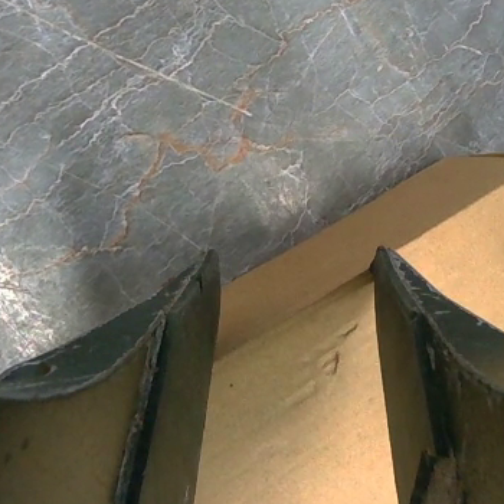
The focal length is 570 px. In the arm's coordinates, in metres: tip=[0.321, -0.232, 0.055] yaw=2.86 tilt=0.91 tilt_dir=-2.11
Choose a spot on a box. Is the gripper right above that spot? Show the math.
Box: at (297, 451)
Spot straight below the gripper: (253, 250)
Error right in the picture ≈ 0.000 m
Error up in the picture ≈ -0.048 m
Picture right, in the arm's axes = (cos(yaw), sin(yaw)) = (cos(2.86), sin(2.86)) = (-0.961, 0.278)
Picture up, in the arm's axes = (-sin(yaw), cos(yaw)) = (-0.278, -0.961)
Move = error right * picture right + error up * picture up = 0.000 * (-0.961, 0.278) + (-0.048) * (-0.278, -0.961) = (0.013, 0.046) m
Goal = tip + move = (0.321, -0.232) + (0.013, 0.046) = (0.334, -0.186) m
Length of the move = sqrt(0.013^2 + 0.046^2) = 0.048 m
Lined up (within 0.02 m)? 0.048 >= 0.02, so no
